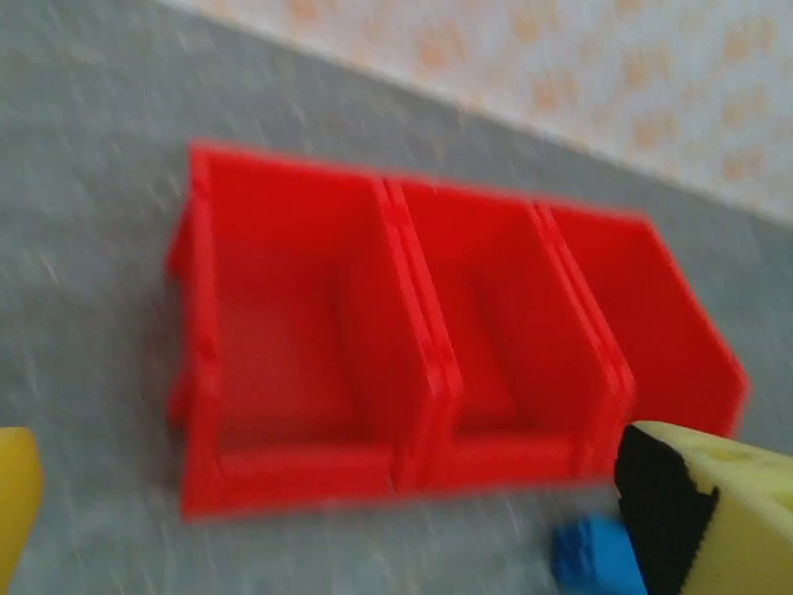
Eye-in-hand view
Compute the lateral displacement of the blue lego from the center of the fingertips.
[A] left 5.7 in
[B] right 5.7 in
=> [B]
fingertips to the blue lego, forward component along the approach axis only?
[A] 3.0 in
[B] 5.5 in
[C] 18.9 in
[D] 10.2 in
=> [B]
